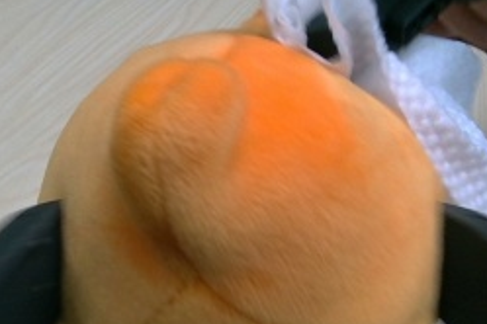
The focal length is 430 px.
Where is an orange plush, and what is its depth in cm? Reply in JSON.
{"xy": [233, 243], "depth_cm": 6.5}
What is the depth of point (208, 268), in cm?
6.6
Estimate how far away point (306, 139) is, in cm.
6.9
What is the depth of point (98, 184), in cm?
7.4
